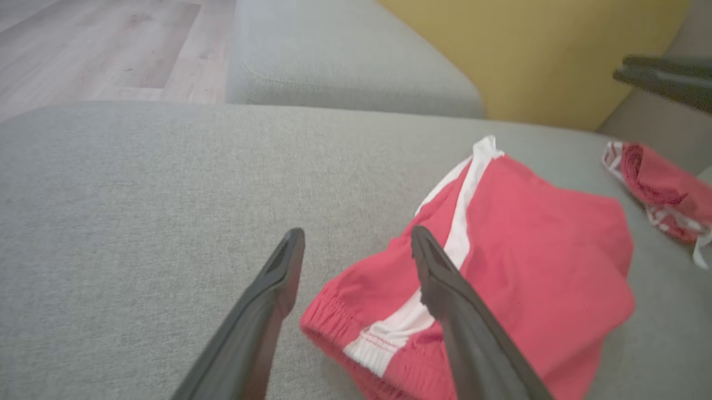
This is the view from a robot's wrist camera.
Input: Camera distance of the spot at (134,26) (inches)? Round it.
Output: 51
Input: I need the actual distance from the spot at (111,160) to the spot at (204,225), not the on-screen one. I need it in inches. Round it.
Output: 4
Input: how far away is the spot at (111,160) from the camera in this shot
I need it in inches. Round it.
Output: 9
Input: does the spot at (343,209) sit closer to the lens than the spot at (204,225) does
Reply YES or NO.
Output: NO
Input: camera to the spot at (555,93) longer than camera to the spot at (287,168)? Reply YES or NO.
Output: YES
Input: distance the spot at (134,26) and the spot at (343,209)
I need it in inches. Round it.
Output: 70
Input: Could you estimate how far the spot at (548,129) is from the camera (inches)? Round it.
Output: 19
